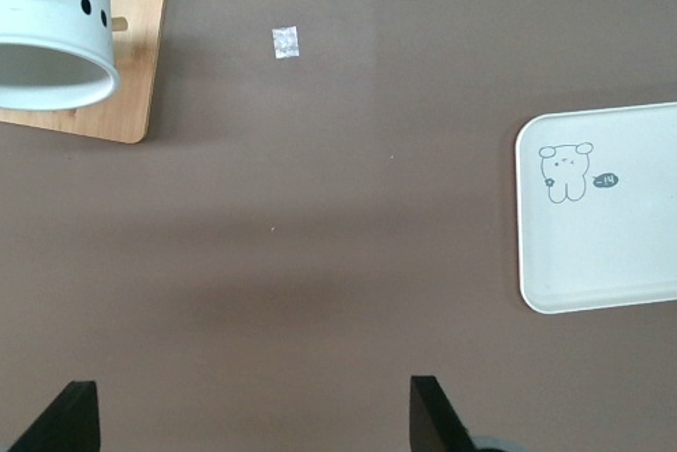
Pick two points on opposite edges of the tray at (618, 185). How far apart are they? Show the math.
Physical size ≈ 21.8 cm
Edge pixels: (618, 108), (626, 303)
Size in the image = √((626 − 618)² + (303 − 108)²) = 195 px
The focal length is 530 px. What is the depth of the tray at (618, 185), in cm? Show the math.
Depth = focal length × physical size ÷ size in the image = 530 × 21.8 ÷ 195 = 59.3 cm
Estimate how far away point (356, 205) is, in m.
0.566
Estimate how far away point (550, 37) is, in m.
0.550
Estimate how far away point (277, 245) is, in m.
0.568
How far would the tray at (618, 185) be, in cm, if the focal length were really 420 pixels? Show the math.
Depth = focal length × physical size ÷ size in the image = 420 × 21.8 ÷ 195 = 47.0 cm
